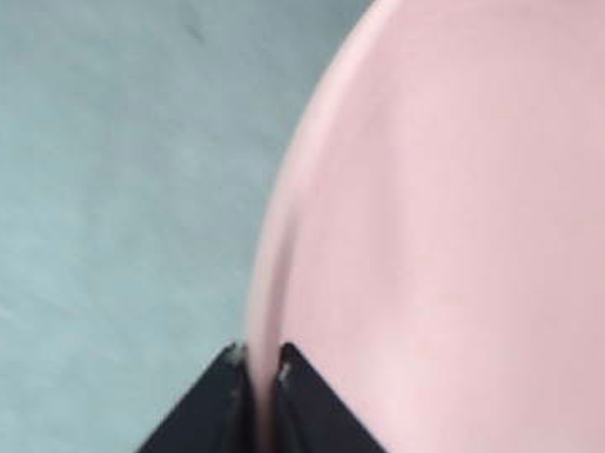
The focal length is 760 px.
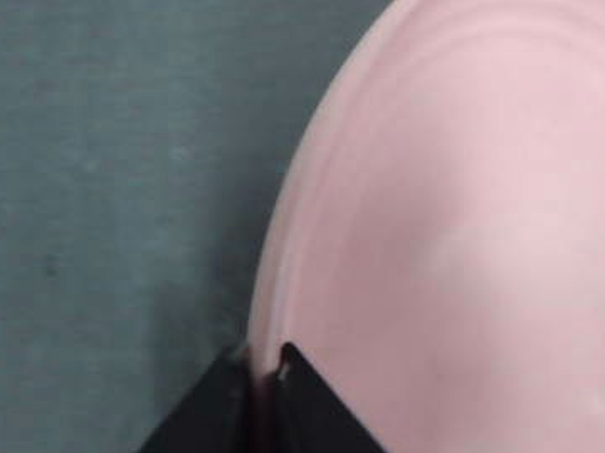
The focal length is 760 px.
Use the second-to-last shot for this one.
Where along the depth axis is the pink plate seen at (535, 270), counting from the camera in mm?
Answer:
183 mm.
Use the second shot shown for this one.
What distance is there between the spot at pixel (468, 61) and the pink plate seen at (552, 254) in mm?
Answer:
51 mm.
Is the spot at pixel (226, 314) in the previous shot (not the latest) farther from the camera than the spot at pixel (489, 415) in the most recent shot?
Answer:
Yes.
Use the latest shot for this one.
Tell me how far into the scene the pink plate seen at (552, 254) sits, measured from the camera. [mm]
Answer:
180 mm.
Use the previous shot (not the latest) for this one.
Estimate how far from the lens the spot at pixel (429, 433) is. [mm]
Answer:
162 mm.
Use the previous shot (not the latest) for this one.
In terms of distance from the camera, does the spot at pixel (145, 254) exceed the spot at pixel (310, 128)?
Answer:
Yes.
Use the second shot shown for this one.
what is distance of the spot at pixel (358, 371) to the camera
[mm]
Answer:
146 mm.
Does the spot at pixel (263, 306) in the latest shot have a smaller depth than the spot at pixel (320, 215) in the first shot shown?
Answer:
Yes.
